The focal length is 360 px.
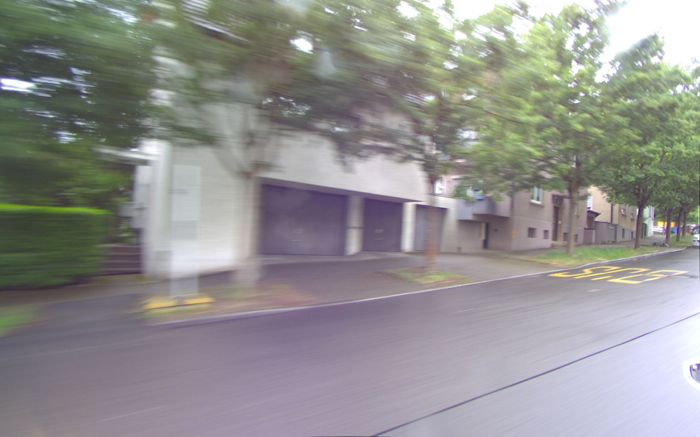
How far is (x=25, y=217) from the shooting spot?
7.98 metres

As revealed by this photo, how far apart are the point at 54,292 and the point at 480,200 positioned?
58.8ft

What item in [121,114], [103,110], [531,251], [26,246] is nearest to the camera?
[103,110]

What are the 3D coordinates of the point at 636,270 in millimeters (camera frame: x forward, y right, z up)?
(11441, 9042, -1520)

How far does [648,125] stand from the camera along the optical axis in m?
13.9

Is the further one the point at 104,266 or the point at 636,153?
the point at 636,153

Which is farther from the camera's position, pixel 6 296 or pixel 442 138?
pixel 442 138

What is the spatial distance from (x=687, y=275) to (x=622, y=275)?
161cm

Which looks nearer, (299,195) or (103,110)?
(103,110)

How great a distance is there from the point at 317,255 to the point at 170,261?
186 inches

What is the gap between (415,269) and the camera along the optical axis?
10573 millimetres

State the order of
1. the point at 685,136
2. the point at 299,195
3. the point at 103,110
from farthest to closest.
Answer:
the point at 685,136
the point at 299,195
the point at 103,110

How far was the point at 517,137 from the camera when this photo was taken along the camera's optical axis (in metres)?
11.8

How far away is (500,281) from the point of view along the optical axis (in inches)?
380

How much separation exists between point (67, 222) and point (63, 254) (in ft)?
2.38

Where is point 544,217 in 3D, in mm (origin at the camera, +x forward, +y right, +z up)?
(21782, 11635, 222)

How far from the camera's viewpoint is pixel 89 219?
8.54 metres

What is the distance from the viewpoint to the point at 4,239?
7.79 m

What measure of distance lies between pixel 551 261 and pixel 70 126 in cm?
1522

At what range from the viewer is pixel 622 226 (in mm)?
32899

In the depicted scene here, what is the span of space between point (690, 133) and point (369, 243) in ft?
70.3

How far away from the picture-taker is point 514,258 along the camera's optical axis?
1427cm

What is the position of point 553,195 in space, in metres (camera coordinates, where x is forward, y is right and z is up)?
(23.38, 13.09, 1.61)
